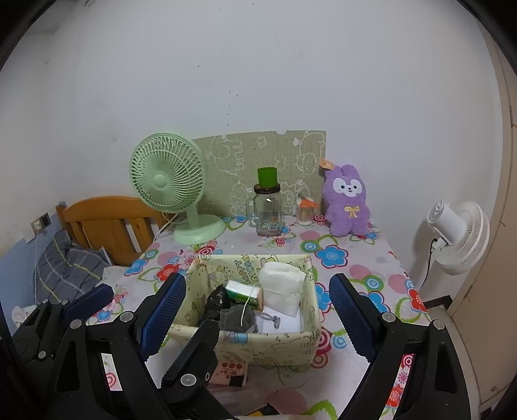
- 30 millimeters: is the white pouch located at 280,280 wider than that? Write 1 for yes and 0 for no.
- 1
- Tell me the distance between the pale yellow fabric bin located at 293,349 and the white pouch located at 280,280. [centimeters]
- Approximately 11.0 centimeters.
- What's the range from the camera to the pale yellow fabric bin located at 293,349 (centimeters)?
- Estimated at 19.8 centimeters.
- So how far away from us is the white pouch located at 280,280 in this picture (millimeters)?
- It's roughly 288 millimeters from the lens.
